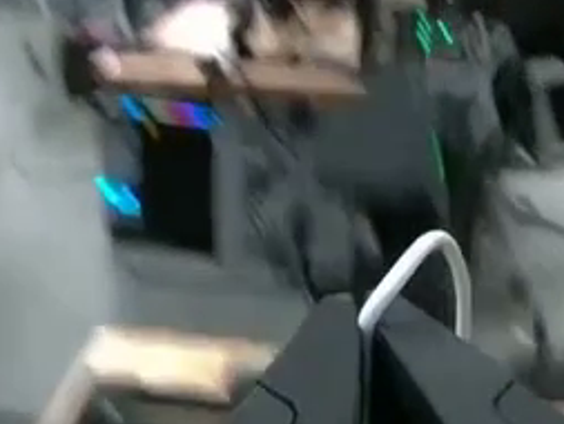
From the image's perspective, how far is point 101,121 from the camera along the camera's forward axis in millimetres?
2662

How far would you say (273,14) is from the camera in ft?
8.870

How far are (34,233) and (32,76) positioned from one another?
2173mm

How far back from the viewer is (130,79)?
221.3 centimetres

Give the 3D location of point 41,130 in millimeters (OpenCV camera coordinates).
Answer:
(-1287, -437, 3861)

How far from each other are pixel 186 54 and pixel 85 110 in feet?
6.801

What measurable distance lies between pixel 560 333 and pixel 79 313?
5.029 feet

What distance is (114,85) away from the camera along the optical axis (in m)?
2.219

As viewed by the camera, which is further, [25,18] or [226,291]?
[25,18]

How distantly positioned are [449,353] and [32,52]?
541.2cm

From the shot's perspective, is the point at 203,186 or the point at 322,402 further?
the point at 203,186

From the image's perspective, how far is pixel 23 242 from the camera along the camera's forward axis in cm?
276.7

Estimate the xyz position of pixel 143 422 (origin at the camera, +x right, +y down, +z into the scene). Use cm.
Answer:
(-15.2, 23.1, 79.8)

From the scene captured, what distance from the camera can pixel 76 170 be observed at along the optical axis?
3397 millimetres

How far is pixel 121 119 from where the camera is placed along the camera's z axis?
2608mm

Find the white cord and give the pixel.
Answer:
(406, 266)

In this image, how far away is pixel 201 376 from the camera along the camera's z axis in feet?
2.884

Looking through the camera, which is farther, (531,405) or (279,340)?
(279,340)
